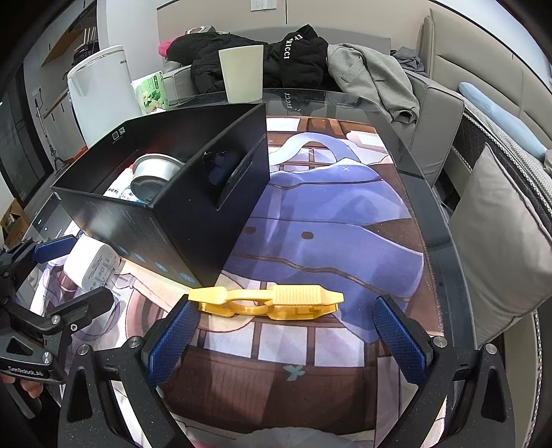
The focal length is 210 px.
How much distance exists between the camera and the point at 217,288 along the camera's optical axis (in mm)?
96

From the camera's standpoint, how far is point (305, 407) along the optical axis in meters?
0.080

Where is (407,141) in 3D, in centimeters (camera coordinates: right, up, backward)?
(47.3, 37.9, -66.3)

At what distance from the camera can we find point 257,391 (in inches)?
3.38

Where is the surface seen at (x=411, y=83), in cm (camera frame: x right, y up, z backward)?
(50.7, 63.0, -56.7)

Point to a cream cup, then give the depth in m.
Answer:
[242, 74], 0.289 m

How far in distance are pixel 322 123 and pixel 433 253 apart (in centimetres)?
23.5

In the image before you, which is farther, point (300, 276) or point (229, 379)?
point (300, 276)

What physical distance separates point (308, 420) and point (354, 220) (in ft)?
0.452

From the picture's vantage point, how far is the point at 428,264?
0.427 feet

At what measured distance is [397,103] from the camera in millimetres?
564

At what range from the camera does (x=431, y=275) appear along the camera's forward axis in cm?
12.5

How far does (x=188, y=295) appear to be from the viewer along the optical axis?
3.95 inches

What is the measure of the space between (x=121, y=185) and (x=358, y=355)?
241 mm

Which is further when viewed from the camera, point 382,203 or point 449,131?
point 449,131

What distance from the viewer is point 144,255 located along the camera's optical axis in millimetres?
107

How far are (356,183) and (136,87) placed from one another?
501 millimetres

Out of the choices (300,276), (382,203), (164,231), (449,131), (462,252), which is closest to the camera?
(164,231)

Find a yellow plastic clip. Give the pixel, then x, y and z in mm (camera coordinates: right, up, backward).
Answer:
(266, 300), at (-9, -28, -95)
